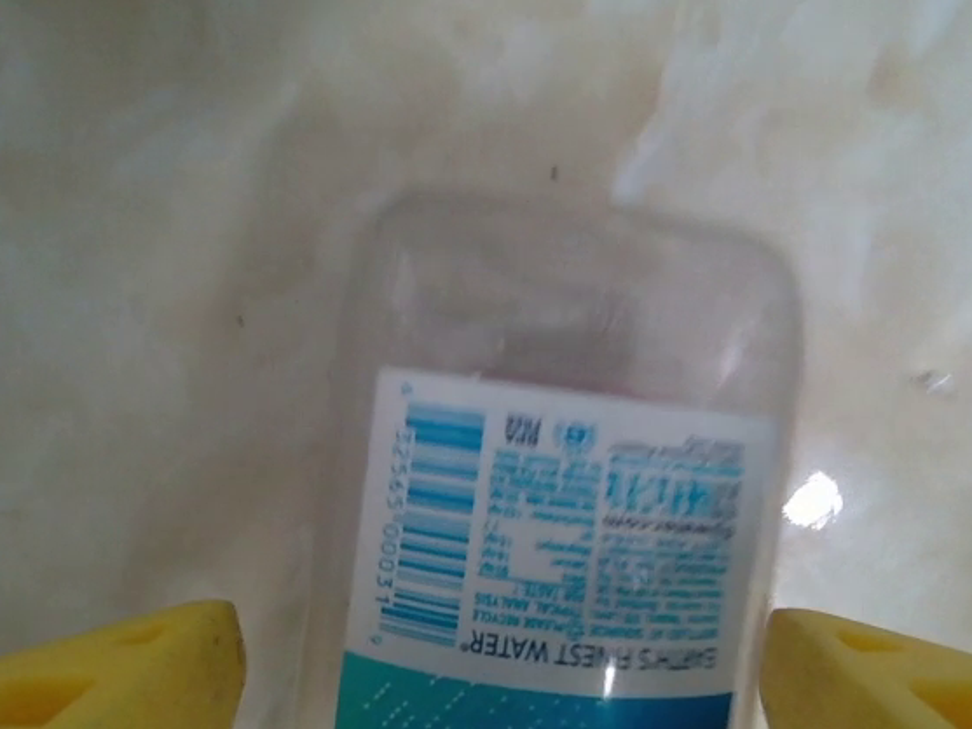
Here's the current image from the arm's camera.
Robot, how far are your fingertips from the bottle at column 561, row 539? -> About 37 mm.
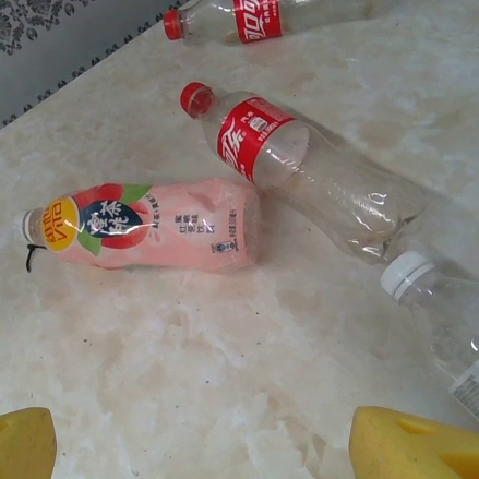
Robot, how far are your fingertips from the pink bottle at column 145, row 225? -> About 232 mm.
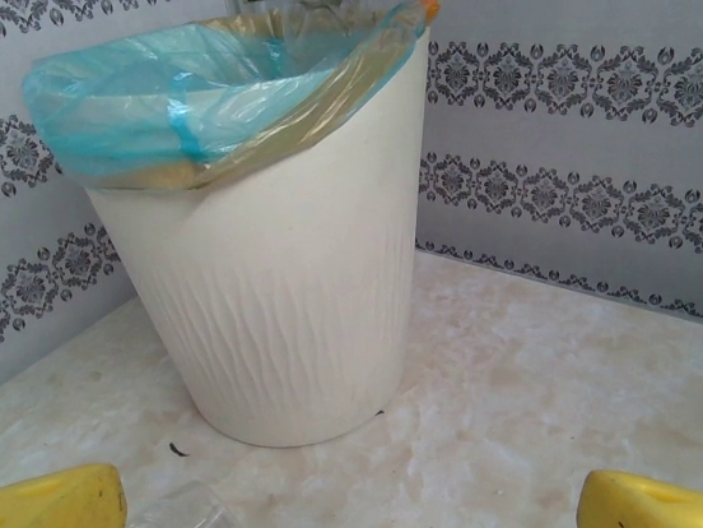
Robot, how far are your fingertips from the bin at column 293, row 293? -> About 231 mm.
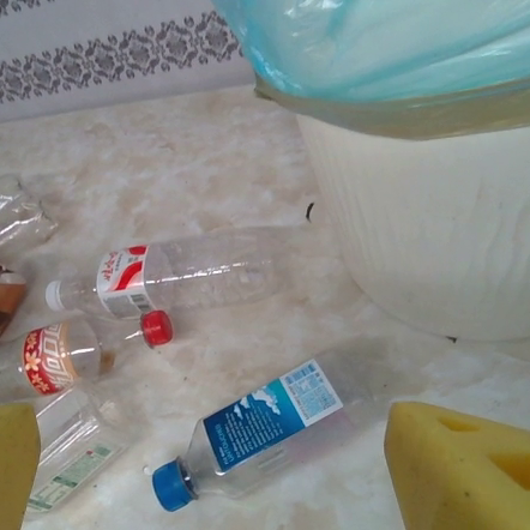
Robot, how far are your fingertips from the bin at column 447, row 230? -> About 208 mm.
